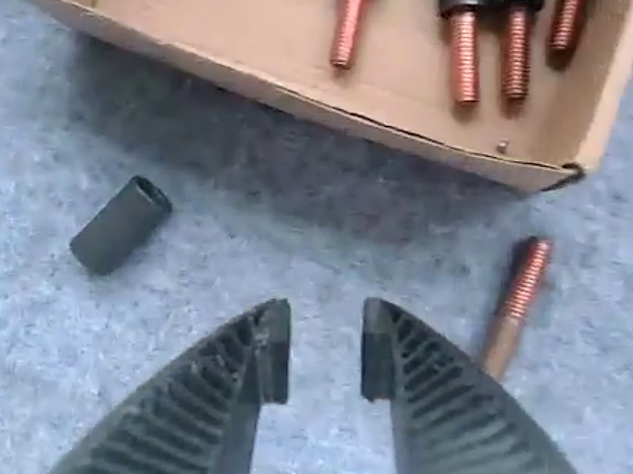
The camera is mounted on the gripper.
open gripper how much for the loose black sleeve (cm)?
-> 2.0 cm
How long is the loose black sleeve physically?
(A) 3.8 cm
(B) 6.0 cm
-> A
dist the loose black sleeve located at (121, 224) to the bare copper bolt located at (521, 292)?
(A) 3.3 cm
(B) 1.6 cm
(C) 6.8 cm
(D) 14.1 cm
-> D
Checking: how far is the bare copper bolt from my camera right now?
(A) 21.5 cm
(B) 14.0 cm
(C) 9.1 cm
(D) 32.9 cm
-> A
